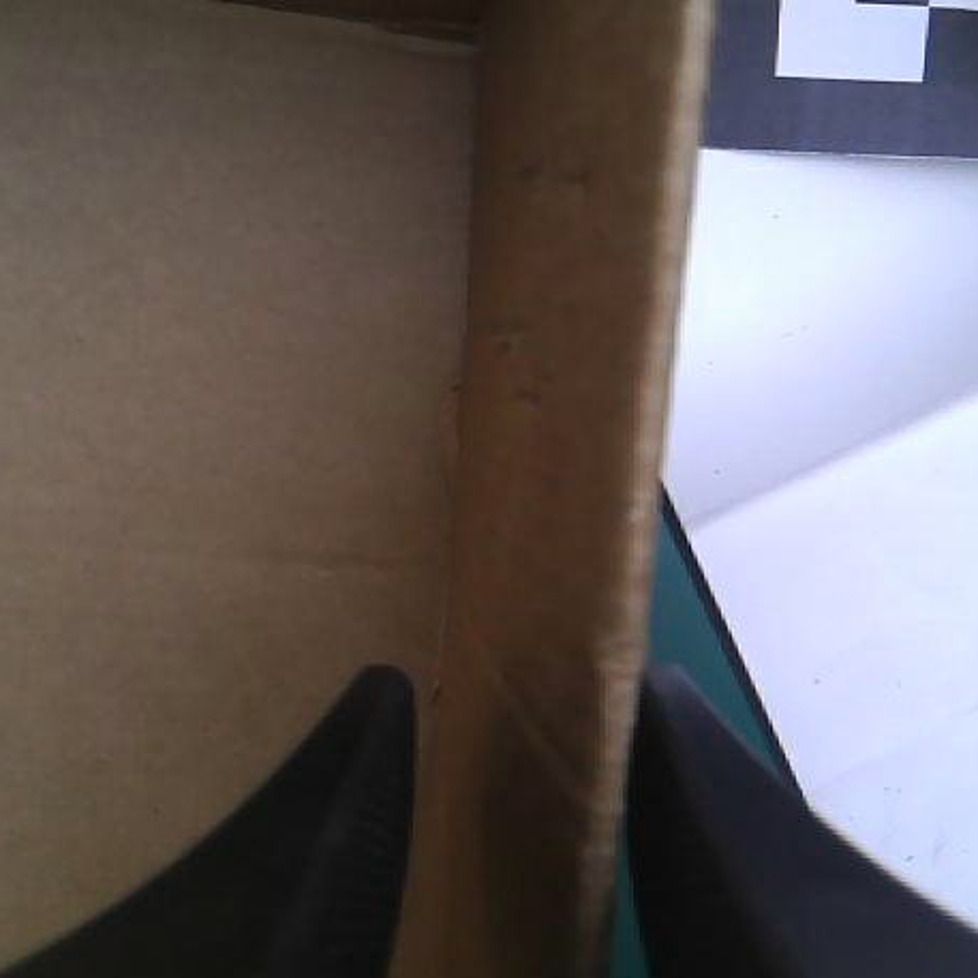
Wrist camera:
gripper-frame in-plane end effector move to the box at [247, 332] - Left: 4.2 cm, up: 3.3 cm.
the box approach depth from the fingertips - 6.1 cm.
